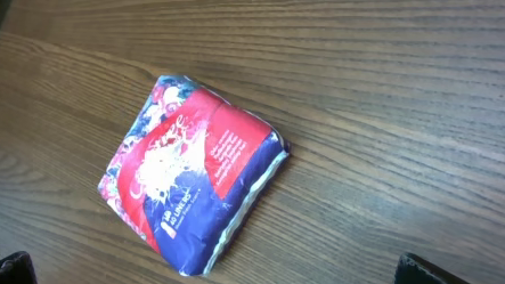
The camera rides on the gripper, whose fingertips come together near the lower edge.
the purple package fingertip range	8 inches
